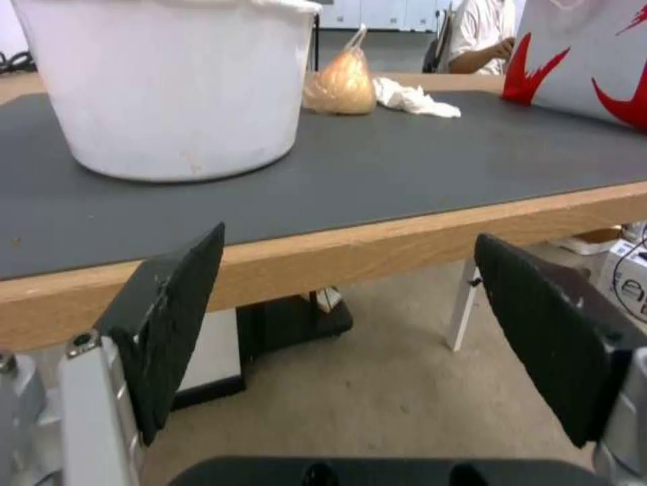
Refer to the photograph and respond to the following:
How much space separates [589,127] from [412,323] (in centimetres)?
100.0

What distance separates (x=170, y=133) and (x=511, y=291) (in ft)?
0.673

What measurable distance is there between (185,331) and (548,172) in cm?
32.9

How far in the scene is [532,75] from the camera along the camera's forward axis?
1.817 ft

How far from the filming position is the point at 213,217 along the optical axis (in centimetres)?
20.5

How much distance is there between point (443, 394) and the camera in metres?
1.113

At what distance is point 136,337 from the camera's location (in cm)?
7.5

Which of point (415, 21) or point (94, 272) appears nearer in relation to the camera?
point (94, 272)

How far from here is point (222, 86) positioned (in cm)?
21.4

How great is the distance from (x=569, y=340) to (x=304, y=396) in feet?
3.537

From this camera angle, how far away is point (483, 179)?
0.917ft

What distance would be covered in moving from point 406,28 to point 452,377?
2588 mm

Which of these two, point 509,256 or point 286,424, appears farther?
point 286,424

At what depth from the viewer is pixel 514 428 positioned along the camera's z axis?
101.8cm

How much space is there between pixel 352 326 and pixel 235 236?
1.176 metres

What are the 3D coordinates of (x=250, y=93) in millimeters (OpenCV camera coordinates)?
(-50, -79, 229)

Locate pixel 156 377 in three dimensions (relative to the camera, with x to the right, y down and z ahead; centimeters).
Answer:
(-4.2, 2.5, 8.2)

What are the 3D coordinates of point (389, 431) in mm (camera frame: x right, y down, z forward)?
(208, 435, 1005)

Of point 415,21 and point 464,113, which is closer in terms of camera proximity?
point 464,113

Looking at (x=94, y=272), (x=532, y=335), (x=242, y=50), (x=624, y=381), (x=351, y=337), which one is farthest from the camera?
(x=351, y=337)

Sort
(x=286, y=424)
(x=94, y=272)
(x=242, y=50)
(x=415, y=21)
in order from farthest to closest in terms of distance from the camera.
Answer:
(x=415, y=21)
(x=286, y=424)
(x=242, y=50)
(x=94, y=272)

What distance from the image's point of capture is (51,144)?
28.6 cm

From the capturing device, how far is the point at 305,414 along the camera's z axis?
103.8 centimetres
